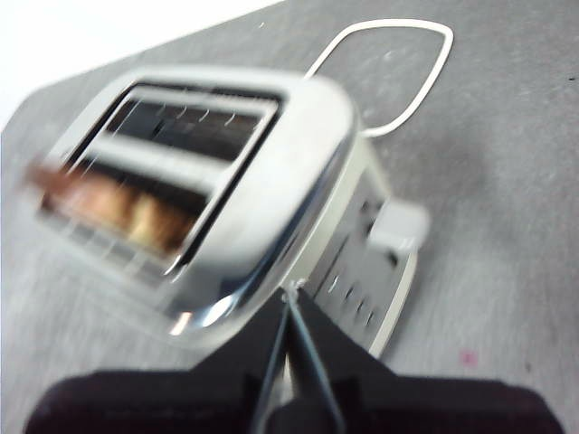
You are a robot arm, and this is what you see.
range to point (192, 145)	25 cm
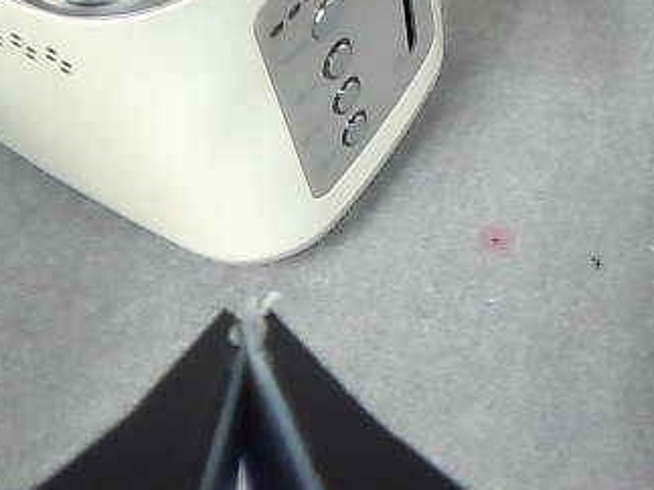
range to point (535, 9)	41 cm
